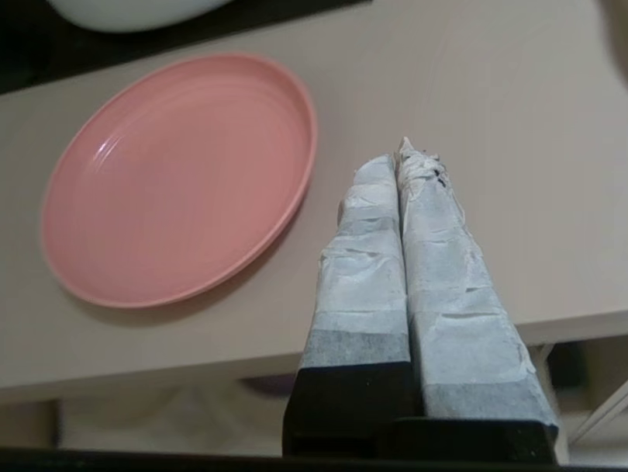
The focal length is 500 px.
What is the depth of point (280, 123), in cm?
35.1
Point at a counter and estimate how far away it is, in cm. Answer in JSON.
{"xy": [516, 146], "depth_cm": 30.0}
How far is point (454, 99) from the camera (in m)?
0.33
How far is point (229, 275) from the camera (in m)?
0.28
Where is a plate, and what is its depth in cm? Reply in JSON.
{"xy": [179, 177], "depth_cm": 35.5}
